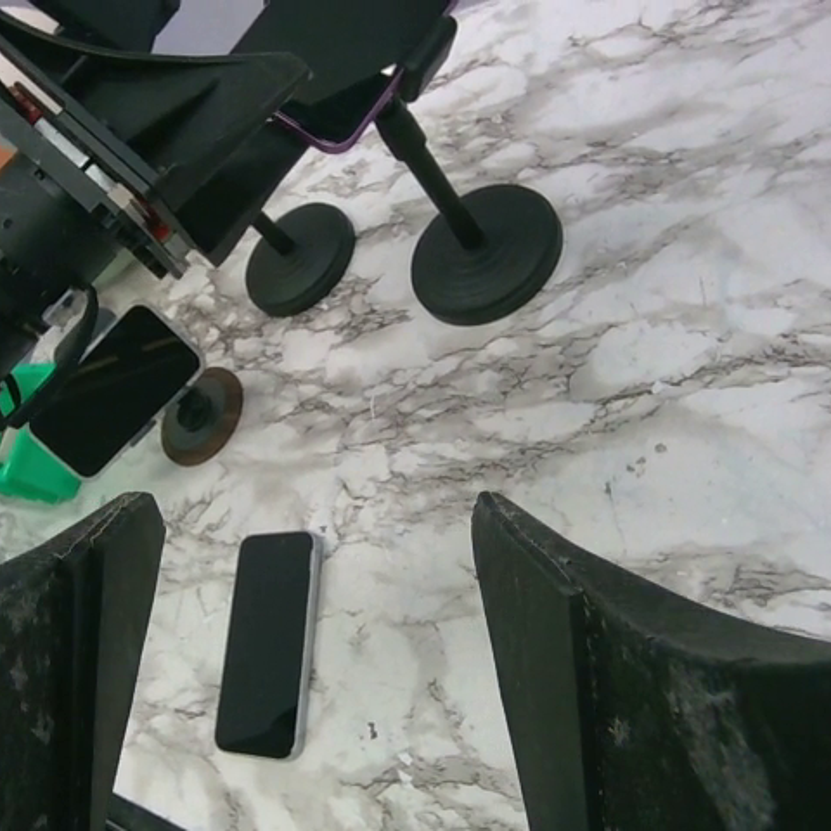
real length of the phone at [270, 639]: 5.6 inches
